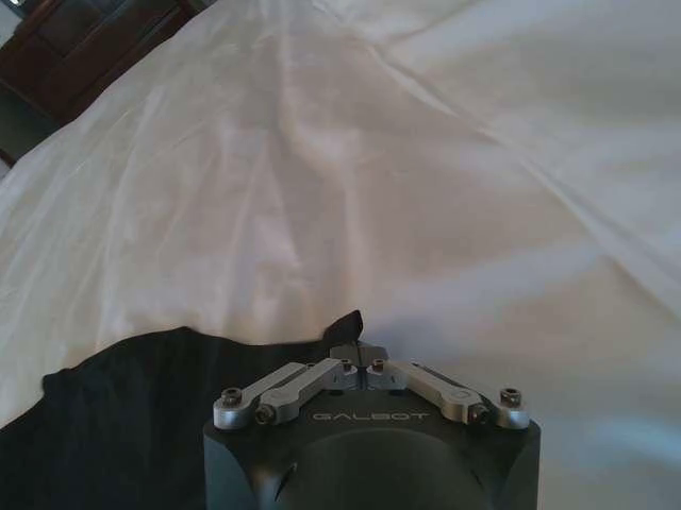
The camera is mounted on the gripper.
Question: Depth of the T-shirt at x=129, y=408 from the viewer? Tell me briefly.
Answer: The T-shirt at x=129, y=408 sits about 32.4 centimetres away.

Question: Compared with point x=49, y=460, is point x=477, y=181 closer to the camera?
Answer: Yes

Question: How far back from the lens is point x=550, y=186? Tell me briefly.
Answer: Close to 20.2 centimetres.

Question: depth from camera for point x=587, y=283
Tell me briefly.
Answer: Its depth is about 18.1 centimetres.

Question: Tell me the distance from the viewpoint to point x=646, y=132. Tell me briefly.
Answer: Close to 16.6 centimetres.

Question: Need the farther of point x=466, y=288 and point x=379, y=381 from the camera. Tell me briefly.
Answer: My answer is point x=466, y=288.

Question: Find the distance between point x=477, y=181 and the T-shirt at x=129, y=408. Tell me briefly.
Answer: 30.7 centimetres

